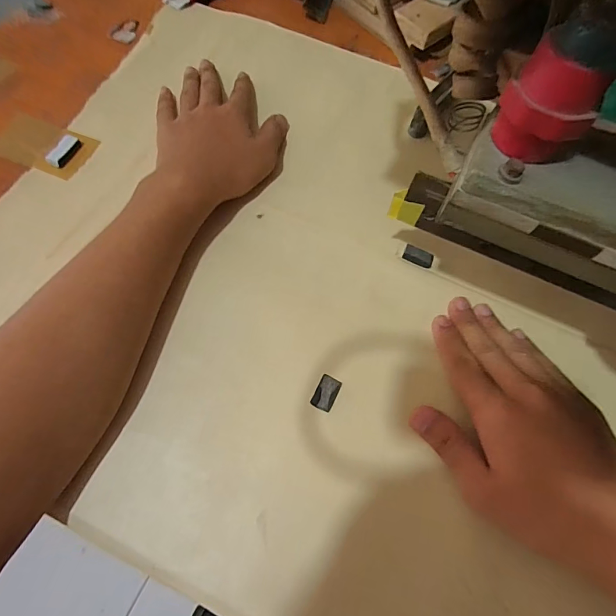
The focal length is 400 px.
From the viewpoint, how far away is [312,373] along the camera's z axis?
0.907 ft

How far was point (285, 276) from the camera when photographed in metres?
0.310

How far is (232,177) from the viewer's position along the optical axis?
305 mm

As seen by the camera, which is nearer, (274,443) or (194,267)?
(274,443)

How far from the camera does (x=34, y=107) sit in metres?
0.373

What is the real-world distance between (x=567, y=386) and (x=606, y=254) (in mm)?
96

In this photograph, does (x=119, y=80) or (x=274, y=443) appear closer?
(x=274, y=443)

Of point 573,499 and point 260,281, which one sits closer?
point 573,499

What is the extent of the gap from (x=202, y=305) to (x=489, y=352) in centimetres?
20.4

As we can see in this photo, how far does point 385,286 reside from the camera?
1.015 feet

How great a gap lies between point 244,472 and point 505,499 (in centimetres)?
15.2

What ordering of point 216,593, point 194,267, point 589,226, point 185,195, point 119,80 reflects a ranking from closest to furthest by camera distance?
point 589,226 < point 216,593 < point 185,195 < point 194,267 < point 119,80

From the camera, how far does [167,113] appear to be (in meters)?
0.356

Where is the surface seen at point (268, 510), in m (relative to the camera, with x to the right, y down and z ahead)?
(-0.024, 0.124, 0.242)

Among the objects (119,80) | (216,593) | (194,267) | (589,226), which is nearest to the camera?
(589,226)

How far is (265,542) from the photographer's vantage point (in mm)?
234

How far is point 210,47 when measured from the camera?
41.1 centimetres

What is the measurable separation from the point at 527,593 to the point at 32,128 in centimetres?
52.5

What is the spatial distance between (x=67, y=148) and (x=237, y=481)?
0.311 metres

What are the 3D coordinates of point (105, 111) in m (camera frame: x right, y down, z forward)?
(-0.186, -0.180, 0.368)

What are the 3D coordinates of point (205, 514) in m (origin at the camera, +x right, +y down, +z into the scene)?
(-0.062, 0.125, 0.239)

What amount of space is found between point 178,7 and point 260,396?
1.412 feet

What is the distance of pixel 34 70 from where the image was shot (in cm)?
37.4
